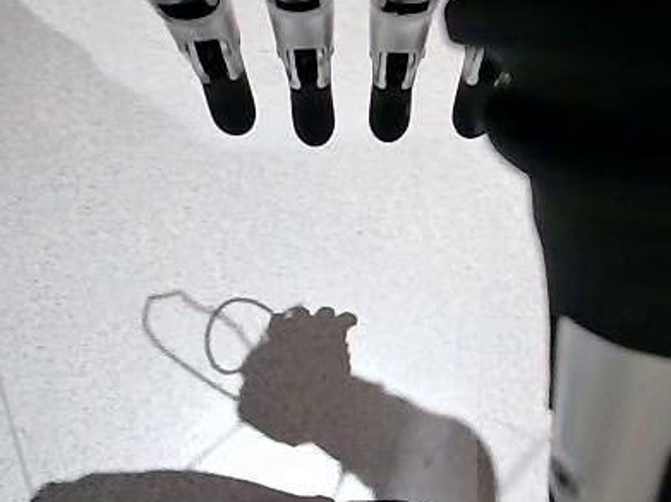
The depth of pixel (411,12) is 15.0 cm.
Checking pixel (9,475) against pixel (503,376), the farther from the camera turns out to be pixel (503,376).
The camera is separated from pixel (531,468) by 51.0 cm.
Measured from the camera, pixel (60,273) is 51.8 cm away.
